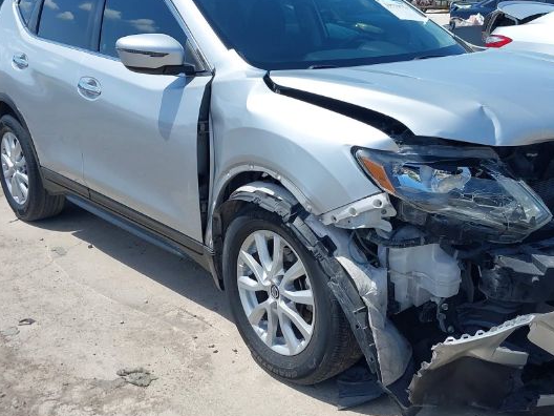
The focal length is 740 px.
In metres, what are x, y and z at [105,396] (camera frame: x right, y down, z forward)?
(-0.77, 0.85, 3.45)

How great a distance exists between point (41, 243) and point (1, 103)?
108 cm

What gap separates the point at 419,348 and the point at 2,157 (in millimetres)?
4069

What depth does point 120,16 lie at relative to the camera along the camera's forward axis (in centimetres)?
419

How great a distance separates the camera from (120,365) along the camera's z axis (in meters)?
3.70

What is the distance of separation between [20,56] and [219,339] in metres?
2.52

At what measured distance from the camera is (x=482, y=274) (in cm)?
259

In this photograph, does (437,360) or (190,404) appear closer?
(437,360)

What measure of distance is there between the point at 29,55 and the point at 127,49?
5.91 feet

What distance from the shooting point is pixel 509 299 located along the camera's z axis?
8.27 feet

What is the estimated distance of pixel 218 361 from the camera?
3660 mm

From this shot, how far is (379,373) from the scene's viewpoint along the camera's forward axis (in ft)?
9.07

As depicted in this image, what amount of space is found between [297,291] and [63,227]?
301cm

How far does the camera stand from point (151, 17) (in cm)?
391

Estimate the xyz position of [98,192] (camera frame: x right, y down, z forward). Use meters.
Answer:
(-1.06, -0.09, 4.50)

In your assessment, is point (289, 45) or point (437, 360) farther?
point (289, 45)

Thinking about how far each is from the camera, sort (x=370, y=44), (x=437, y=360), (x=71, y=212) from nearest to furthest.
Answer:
(x=437, y=360), (x=370, y=44), (x=71, y=212)

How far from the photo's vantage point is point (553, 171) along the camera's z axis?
2.96 metres

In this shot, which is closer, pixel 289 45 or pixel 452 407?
pixel 452 407

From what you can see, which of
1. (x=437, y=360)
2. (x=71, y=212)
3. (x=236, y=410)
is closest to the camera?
(x=437, y=360)

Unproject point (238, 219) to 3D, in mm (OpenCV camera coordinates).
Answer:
(-168, 48, 3319)

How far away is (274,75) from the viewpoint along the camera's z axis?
3288 mm

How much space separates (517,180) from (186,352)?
1907 mm
